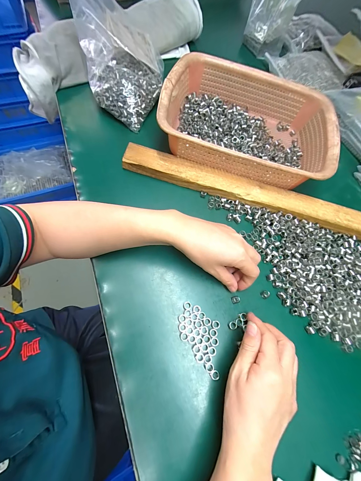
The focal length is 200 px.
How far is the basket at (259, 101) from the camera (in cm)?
35.8
